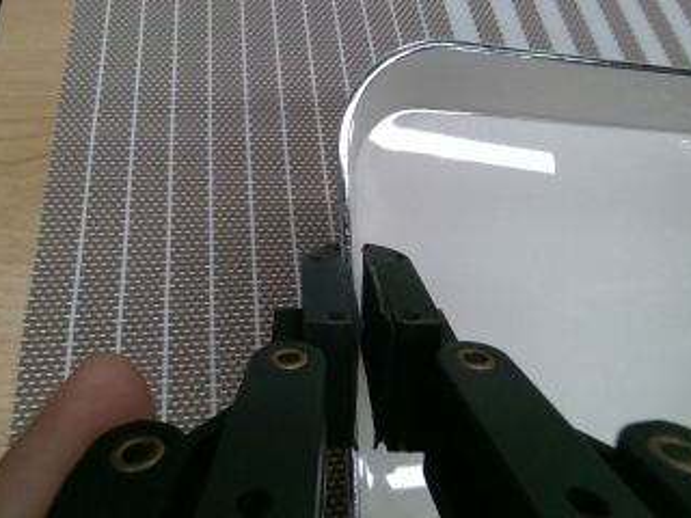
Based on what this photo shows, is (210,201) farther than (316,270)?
Yes

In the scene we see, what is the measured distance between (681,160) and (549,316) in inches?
3.61

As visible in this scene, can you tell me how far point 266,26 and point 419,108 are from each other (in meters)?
0.07

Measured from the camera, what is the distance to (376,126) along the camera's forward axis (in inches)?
6.45

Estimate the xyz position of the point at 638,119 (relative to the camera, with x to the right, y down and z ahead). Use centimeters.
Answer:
(10.8, -5.2, 18.1)

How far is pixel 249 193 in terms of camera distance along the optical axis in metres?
0.15

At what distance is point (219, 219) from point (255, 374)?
0.09 metres

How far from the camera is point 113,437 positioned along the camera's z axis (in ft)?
0.18

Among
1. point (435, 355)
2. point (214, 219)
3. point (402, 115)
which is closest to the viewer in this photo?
point (435, 355)

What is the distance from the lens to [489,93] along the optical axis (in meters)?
0.17

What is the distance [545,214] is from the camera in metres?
0.17

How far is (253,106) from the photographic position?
0.17 m

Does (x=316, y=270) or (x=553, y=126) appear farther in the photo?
(x=553, y=126)

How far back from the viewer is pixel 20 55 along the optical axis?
154 millimetres

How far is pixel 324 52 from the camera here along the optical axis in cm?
18.3

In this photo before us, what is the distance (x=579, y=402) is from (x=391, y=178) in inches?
3.39

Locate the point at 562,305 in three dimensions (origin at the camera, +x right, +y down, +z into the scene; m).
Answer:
(0.067, 0.014, 0.151)

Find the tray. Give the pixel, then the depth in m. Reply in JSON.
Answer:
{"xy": [586, 260], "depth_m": 0.163}
